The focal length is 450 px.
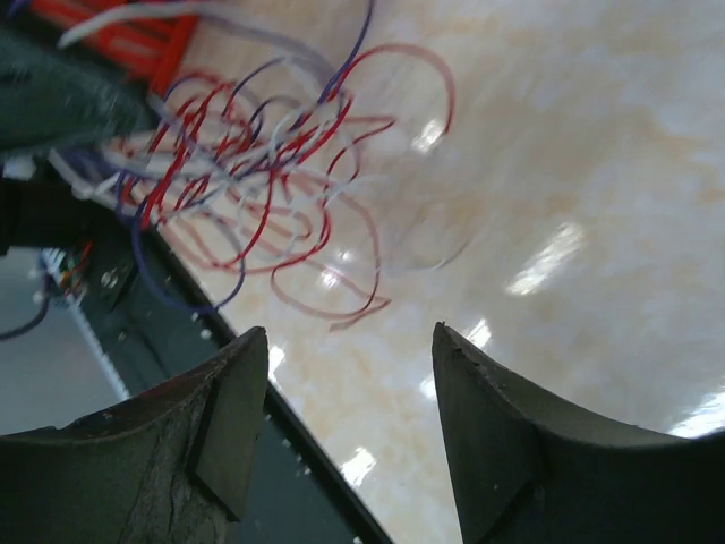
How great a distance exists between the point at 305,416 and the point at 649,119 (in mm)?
259

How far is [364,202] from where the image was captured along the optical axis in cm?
27.6

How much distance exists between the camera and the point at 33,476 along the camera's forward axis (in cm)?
4.4

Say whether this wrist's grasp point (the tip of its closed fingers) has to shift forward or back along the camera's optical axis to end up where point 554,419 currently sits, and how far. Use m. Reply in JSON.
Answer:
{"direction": "back", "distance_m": 0.073}

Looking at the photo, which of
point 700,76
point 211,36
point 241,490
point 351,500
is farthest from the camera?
point 211,36

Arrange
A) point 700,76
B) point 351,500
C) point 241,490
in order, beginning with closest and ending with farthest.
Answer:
point 241,490
point 700,76
point 351,500

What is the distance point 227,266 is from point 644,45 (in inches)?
11.32

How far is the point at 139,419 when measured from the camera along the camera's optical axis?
7.3cm

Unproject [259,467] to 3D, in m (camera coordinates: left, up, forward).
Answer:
(0.074, -0.138, 0.319)

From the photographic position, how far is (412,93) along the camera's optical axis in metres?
0.258

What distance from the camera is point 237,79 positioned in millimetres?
331

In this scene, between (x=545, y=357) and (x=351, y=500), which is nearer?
(x=545, y=357)

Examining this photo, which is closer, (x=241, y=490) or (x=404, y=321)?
(x=241, y=490)

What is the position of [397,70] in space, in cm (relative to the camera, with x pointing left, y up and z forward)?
(-2.1, 12.2, 26.3)

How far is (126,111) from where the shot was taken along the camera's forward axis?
0.145 meters

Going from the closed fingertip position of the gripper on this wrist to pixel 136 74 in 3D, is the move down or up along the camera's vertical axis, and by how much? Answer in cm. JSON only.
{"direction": "up", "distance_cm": 8.8}

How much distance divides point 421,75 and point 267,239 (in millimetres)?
150

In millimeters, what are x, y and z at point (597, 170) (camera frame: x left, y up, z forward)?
(-112, 50, 210)

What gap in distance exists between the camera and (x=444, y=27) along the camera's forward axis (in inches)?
9.74

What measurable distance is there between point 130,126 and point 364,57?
0.563 ft

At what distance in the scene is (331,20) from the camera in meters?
0.286

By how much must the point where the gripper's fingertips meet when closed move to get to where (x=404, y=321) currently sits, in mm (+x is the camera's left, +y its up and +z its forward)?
(-29, -7, 114)

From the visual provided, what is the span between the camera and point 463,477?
0.108 meters

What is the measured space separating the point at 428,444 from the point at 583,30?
0.231 metres

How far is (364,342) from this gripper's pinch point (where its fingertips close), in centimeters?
13.0

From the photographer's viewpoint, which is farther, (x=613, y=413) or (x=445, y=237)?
(x=445, y=237)

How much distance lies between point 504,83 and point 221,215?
0.722 feet
